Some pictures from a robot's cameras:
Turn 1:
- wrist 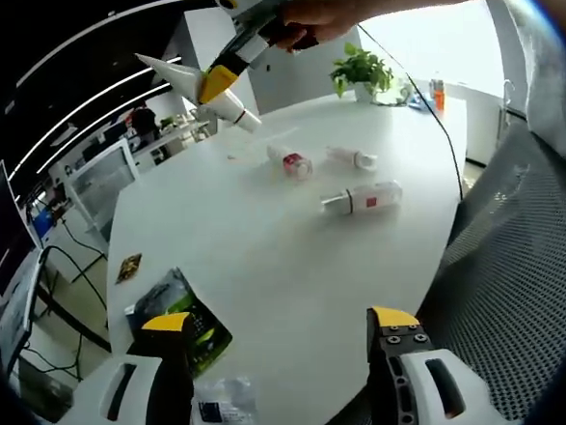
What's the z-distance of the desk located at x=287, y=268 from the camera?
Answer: 227 mm
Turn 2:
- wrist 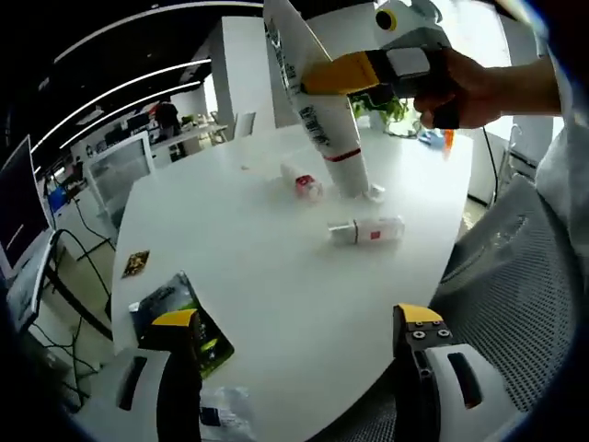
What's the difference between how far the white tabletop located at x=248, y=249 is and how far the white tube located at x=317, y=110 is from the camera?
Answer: 178 mm
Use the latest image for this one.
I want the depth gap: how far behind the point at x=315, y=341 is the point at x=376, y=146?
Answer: 551 mm
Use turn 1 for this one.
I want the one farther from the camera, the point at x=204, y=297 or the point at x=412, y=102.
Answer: The point at x=412, y=102
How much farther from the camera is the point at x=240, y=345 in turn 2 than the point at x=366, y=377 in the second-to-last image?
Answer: 54 mm
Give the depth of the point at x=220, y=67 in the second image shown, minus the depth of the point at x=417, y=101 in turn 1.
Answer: 1282 mm
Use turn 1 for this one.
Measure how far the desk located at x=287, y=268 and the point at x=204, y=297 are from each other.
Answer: 106 mm
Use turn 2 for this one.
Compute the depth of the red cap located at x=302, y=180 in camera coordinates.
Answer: 394 mm
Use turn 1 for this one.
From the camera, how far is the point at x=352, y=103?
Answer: 1000 mm
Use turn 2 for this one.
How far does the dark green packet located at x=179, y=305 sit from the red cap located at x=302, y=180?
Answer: 317 mm
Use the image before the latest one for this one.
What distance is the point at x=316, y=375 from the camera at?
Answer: 126 mm
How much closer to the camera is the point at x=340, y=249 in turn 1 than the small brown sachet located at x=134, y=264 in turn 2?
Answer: 35 mm
